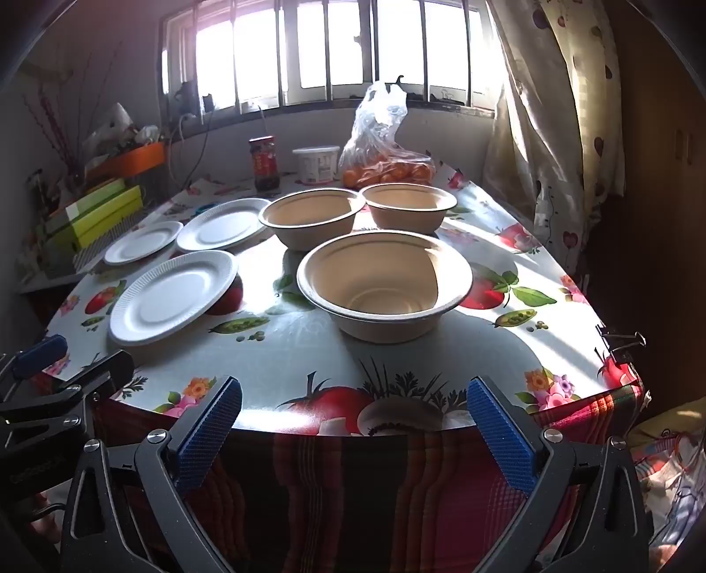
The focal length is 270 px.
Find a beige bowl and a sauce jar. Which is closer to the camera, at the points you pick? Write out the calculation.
Beige bowl: at (386, 287), depth ≈ 25.6 cm
Sauce jar: at (263, 154), depth ≈ 55.6 cm
Depths: 25.6 < 55.6
Answer: beige bowl
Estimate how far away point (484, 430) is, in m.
0.087
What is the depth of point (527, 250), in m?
0.311
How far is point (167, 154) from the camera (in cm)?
64.7
